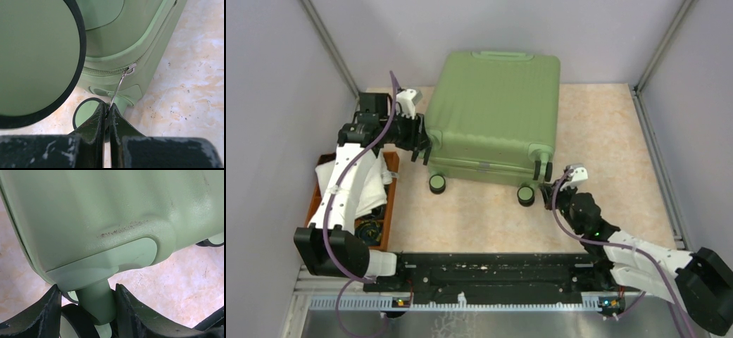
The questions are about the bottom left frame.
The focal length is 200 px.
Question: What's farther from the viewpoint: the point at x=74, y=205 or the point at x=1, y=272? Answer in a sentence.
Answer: Of the point at x=74, y=205 and the point at x=1, y=272, the camera is farther from the point at x=1, y=272.

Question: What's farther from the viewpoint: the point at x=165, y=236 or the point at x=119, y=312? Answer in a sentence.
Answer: Of the point at x=165, y=236 and the point at x=119, y=312, the camera is farther from the point at x=165, y=236.

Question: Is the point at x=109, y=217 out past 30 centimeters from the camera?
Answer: No.

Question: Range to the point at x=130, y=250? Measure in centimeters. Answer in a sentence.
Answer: The point at x=130, y=250 sits 12.3 centimeters from the camera.

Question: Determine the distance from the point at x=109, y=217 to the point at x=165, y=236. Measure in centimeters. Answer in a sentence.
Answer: The point at x=109, y=217 and the point at x=165, y=236 are 3.9 centimeters apart.

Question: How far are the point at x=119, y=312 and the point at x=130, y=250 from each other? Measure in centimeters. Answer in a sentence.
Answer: The straight-line distance between the point at x=119, y=312 and the point at x=130, y=250 is 3.8 centimeters.

